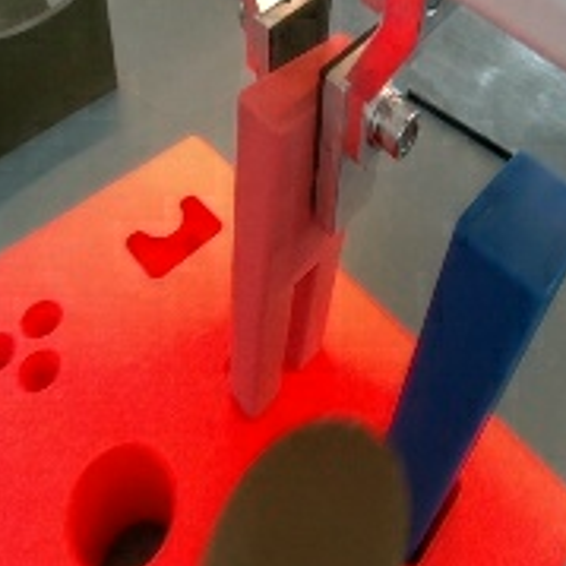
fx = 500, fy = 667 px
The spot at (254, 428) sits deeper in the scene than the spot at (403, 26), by 0.091 metres.
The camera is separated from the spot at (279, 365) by 0.183 metres.
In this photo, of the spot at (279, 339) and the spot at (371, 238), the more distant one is the spot at (371, 238).
